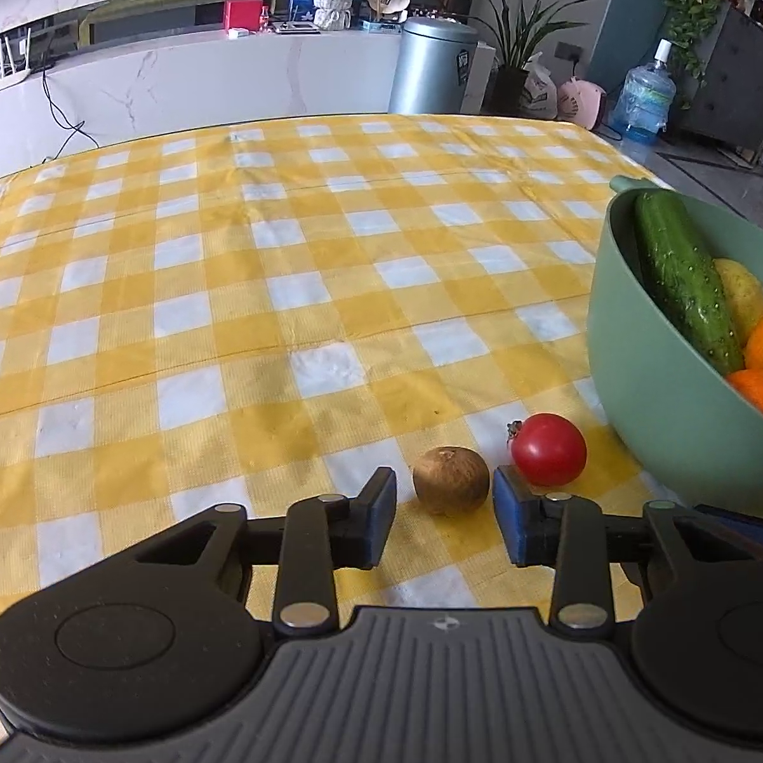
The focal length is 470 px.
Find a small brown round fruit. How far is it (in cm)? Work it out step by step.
Location: (449, 480)
Opposite edges: (445, 446), (458, 513)
Span in the image = sqrt((458 - 445)^2 + (513 - 446)^2) = 68 px
Real span ≈ 2.5 cm
Depth = focal length * real span / span in the image = 470 * 2.5 / 68 = 17.3 cm
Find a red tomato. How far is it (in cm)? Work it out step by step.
Location: (548, 449)
Opposite edges: (511, 460), (585, 441)
Span in the image = sqrt((585 - 511)^2 + (460 - 441)^2) = 76 px
Real span ≈ 3.2 cm
Depth = focal length * real span / span in the image = 470 * 3.2 / 76 = 19.8 cm
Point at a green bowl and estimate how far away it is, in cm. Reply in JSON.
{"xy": [652, 398], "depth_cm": 16.6}
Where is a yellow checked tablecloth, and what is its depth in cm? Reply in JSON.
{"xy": [252, 296], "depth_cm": 23.0}
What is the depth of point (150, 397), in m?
0.177
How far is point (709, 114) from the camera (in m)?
2.250
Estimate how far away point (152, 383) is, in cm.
18.2
